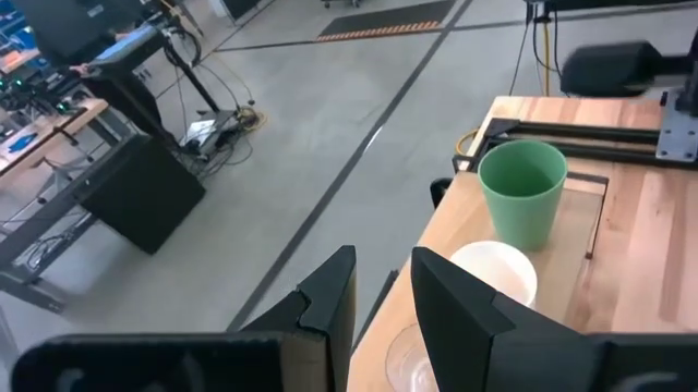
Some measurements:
> Quick one: depth of pixel (428, 169), in cm?
200 centimeters.
> Going by depth from the camera, is pixel (85, 207) the nearer one relative to the white mug at (493, 273)? True or false?
False.
> Along the viewing direction, how far away is pixel (506, 88), in cm?
222 centimeters.
> What distance is there between pixel (506, 88) and the white mug at (493, 273), in cm?
217 centimeters.
